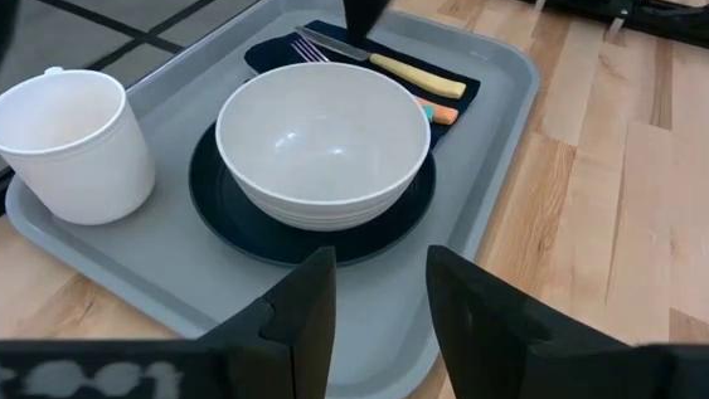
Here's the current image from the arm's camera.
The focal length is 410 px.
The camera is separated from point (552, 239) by 13.3 inches.
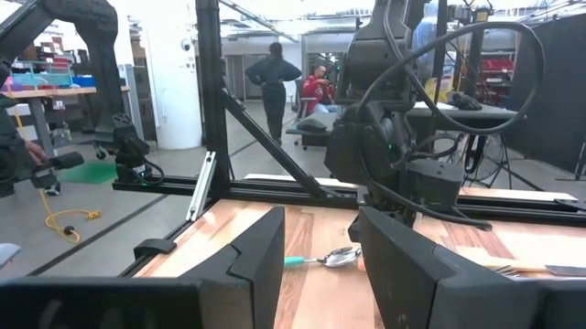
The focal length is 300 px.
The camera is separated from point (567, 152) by 127.0 inches.
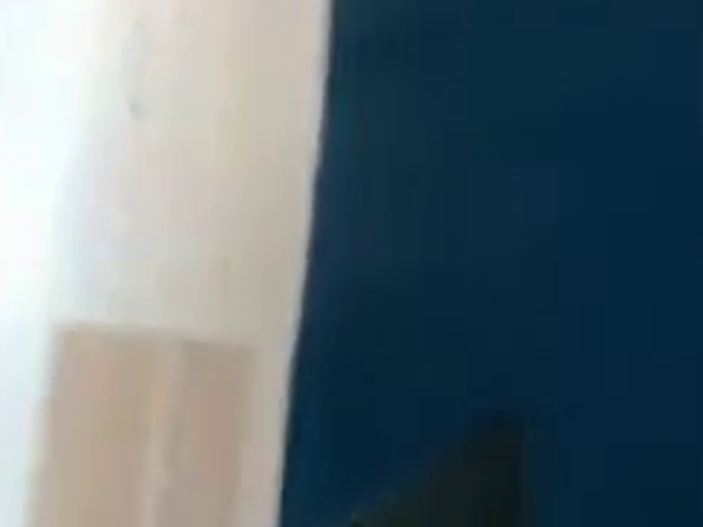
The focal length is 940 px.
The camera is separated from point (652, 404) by 5.8 inches.
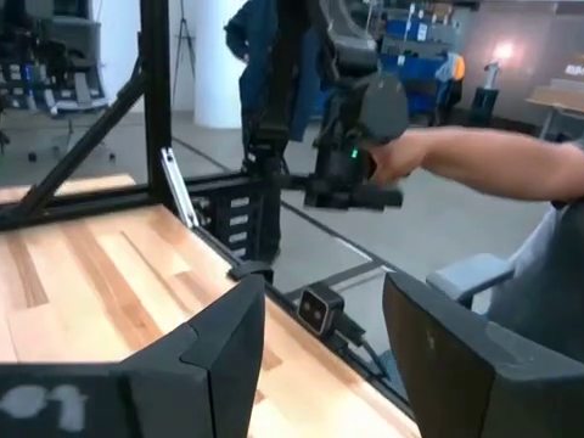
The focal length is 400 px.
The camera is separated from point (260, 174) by 34.7 inches.
